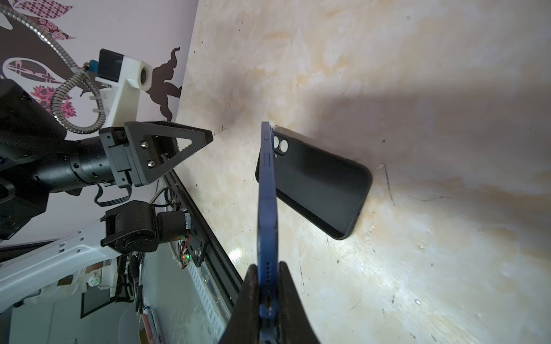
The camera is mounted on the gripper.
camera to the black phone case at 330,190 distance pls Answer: 20.3 centimetres.
